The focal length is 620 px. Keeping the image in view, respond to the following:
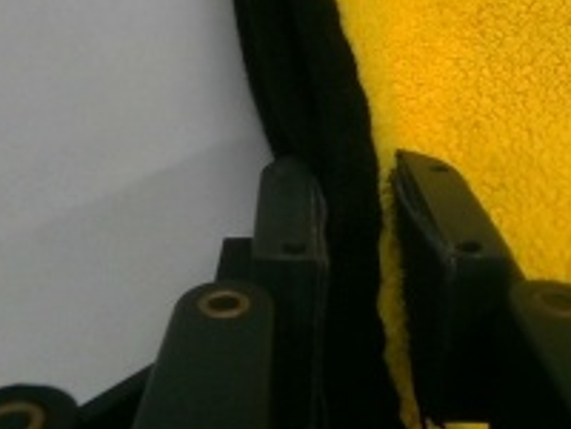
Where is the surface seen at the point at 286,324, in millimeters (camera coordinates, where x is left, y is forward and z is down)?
(0, 78, 13)

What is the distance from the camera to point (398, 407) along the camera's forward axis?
89 millimetres

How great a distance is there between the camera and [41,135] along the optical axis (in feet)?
0.388

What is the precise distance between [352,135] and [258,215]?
2.3 centimetres

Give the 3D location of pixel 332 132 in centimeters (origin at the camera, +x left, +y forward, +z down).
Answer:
(-0.7, 9.6, -1.3)

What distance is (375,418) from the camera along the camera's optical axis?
0.088 meters

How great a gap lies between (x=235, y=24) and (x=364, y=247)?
6.2 cm

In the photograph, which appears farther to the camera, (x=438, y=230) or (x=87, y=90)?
(x=87, y=90)

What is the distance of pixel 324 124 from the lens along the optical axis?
96 millimetres

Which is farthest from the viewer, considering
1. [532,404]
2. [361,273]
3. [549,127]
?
[549,127]

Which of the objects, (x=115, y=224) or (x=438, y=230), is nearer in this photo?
(x=438, y=230)

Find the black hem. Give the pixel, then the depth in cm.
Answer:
(315, 98), 9.9 cm

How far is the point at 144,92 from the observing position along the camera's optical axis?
0.124 meters

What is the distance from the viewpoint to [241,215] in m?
0.117

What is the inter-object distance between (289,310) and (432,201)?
0.083ft

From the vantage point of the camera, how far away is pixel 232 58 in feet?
0.414

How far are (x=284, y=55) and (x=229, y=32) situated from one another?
3.0cm

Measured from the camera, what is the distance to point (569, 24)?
0.118 m
